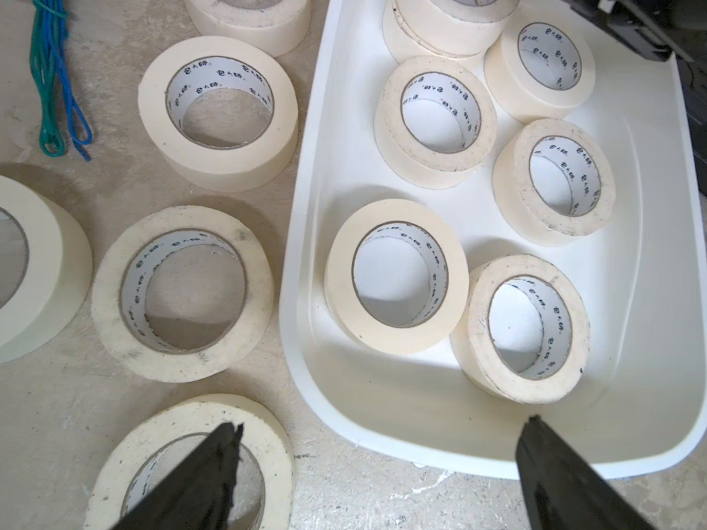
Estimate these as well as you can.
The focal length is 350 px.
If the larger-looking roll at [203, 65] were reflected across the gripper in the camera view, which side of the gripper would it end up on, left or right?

right

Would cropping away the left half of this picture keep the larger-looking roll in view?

no

